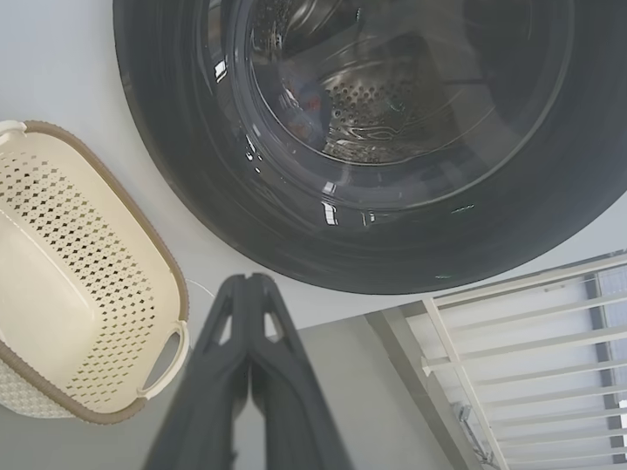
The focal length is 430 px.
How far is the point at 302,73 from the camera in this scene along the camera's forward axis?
435 mm

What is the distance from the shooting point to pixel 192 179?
0.43 m

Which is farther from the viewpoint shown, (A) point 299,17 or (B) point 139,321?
(B) point 139,321

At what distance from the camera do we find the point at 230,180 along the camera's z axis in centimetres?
43.6

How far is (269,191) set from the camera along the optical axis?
1.497 feet

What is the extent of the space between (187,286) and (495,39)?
1.506ft

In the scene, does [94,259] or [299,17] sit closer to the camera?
[299,17]

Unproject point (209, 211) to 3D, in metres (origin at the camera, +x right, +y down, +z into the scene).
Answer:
(-0.111, -0.025, 0.448)

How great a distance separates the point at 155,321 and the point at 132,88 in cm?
28.2

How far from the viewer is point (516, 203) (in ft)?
1.43

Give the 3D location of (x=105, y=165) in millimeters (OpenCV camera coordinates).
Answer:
(-239, -79, 461)

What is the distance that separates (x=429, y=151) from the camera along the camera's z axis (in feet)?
1.53

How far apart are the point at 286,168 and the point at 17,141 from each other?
28.5 centimetres

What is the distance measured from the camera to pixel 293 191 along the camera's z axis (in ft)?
1.56

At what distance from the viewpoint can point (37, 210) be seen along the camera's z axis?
0.48 meters

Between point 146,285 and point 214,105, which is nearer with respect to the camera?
point 214,105

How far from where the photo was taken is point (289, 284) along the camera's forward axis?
0.56m

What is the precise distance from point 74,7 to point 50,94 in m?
0.10

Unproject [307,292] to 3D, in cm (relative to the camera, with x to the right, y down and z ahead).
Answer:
(-0.9, 7.6, 57.0)

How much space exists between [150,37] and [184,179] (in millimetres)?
140

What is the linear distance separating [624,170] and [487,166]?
0.11m
